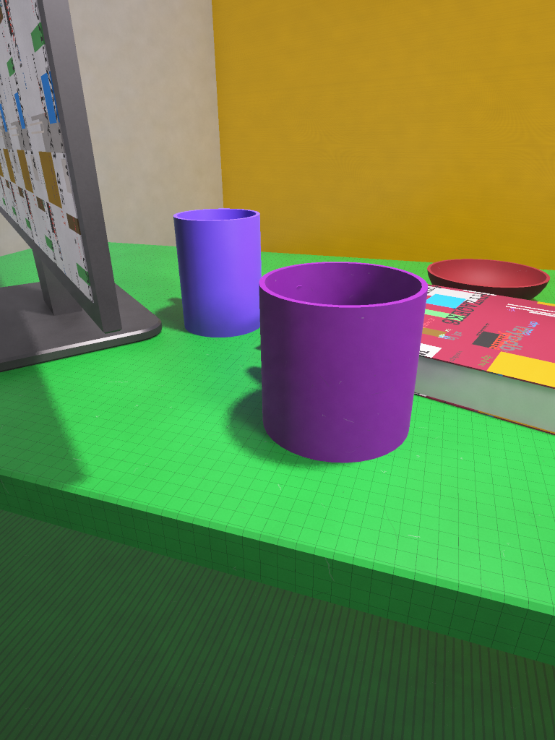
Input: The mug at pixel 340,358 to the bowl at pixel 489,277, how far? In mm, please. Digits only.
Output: 370
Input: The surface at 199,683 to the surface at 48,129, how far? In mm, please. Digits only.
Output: 1183
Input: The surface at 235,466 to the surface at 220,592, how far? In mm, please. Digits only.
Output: 1172
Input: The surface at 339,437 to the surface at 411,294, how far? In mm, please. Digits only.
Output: 90
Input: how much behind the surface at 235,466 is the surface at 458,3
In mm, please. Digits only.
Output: 2450
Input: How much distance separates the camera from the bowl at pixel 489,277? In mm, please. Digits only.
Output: 516
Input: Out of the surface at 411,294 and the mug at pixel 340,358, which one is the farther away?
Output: surface at 411,294
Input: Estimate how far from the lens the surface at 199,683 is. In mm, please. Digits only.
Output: 1058
